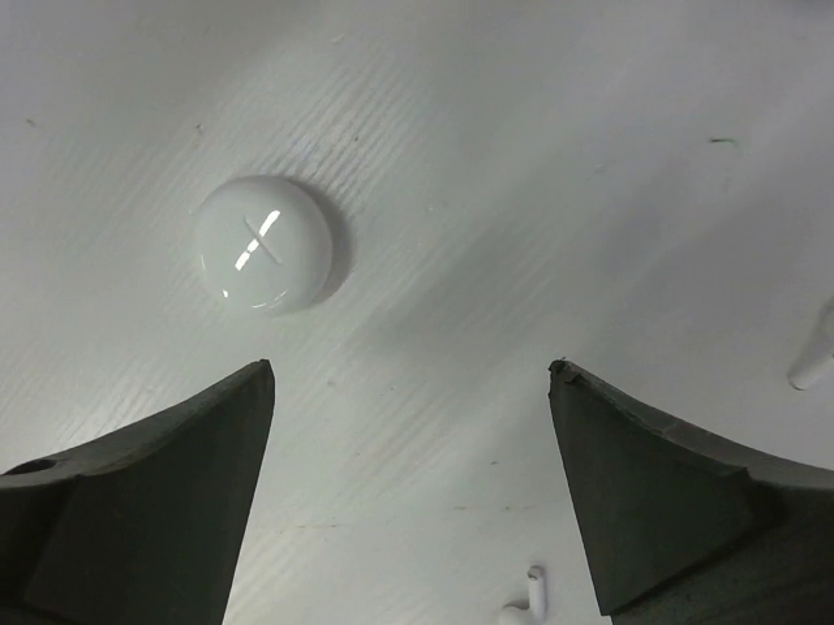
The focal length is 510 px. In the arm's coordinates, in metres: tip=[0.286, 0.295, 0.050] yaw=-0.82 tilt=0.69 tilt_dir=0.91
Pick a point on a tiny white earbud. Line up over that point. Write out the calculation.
Tiny white earbud: pixel (537, 600)
Spot straight below the gripper: (425, 336)
Gap right in the image ≈ 0.047 m
Gap up in the image ≈ -0.112 m
Image right, in the arm's axes = (cos(yaw), sin(yaw)) = (cos(-0.82), sin(-0.82)) = (0.682, -0.731)
Image up, in the arm's axes = (-sin(yaw), cos(yaw)) = (0.731, 0.682)
Move = gap right × image right + gap up × image up = 0.047 × (0.682, -0.731) + (-0.112) × (0.731, 0.682) = (-0.050, -0.111) m
Target = tip + move = (0.286, 0.295) + (-0.050, -0.111) = (0.236, 0.184) m
Length of the move = √((-0.050)² + (-0.111)²) = 0.122 m
Lined up before moving (within 0.02 m)? 0.122 ≥ 0.02, so no
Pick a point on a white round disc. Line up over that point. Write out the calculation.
White round disc: pixel (263, 242)
Spot straight below the gripper: (425, 336)
Gap right in the image ≈ -0.053 m
Gap up in the image ≈ 0.034 m
Image right, in the arm's axes = (cos(yaw), sin(yaw)) = (cos(-0.82), sin(-0.82)) = (0.682, -0.731)
Image up, in the arm's axes = (-sin(yaw), cos(yaw)) = (0.731, 0.682)
Move = gap right × image right + gap up × image up = -0.053 × (0.682, -0.731) + 0.034 × (0.731, 0.682) = (-0.011, 0.062) m
Target = tip + move = (0.286, 0.295) + (-0.011, 0.062) = (0.275, 0.357) m
Length of the move = √((-0.011)² + 0.062²) = 0.063 m
Lined up before moving (within 0.02 m)? 0.063 ≥ 0.02, so no
